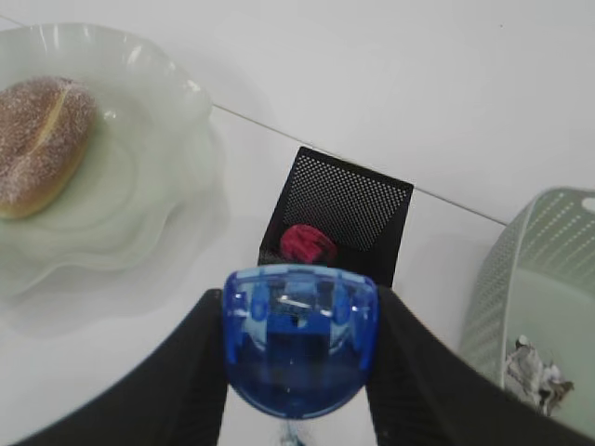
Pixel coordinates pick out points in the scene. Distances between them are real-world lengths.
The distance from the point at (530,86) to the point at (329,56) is 21.2 centimetres.
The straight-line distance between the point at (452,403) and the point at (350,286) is 4.0 centimetres.
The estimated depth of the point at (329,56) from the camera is 46.4 centimetres.
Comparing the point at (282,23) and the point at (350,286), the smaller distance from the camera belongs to the point at (350,286).
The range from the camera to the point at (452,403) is 6.9 centimetres.
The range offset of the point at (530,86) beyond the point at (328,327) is 37.2 centimetres.
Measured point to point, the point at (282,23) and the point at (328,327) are 43.2 centimetres apart.
